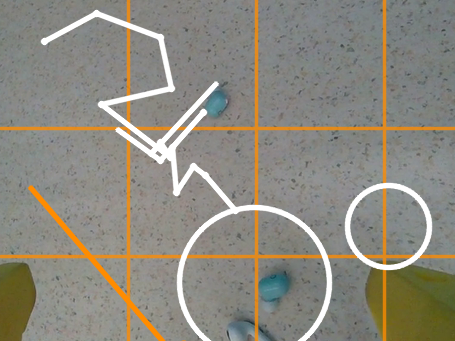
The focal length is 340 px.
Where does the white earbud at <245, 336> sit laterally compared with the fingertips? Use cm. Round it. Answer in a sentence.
To line the gripper up with the white earbud at <245, 336>, it needs to move 3 centimetres right.
